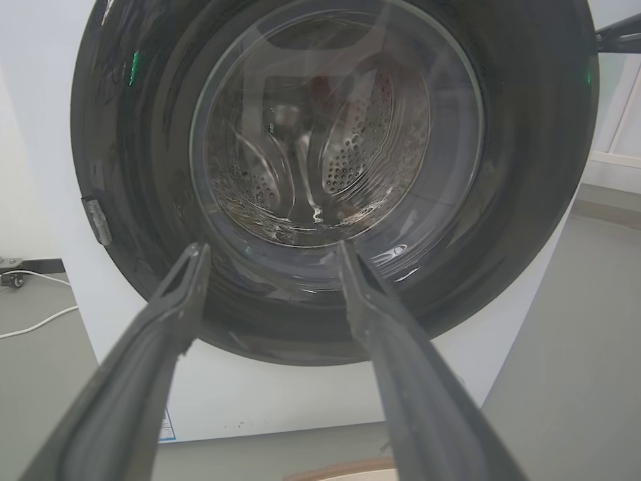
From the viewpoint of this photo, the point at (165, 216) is 316 mm away.
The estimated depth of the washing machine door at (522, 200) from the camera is 374 mm.
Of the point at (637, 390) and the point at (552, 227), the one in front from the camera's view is the point at (552, 227).
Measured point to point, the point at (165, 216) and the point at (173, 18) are 176 mm apart.
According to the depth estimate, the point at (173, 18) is 235 mm from the camera.
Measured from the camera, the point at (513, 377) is 734 mm away.
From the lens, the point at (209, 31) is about 254 mm away.
